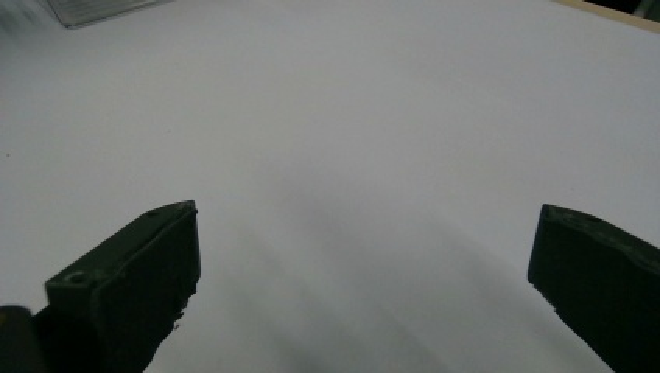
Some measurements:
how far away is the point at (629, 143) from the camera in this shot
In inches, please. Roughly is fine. It's roughly 8 in from the lens.
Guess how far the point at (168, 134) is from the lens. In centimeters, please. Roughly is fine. I'd estimate 20 cm.
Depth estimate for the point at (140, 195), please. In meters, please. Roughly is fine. Somewhere near 0.17 m.
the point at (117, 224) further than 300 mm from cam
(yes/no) no
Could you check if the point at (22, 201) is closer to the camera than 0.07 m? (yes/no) no
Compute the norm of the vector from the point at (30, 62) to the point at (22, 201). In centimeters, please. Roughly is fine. About 14 cm.
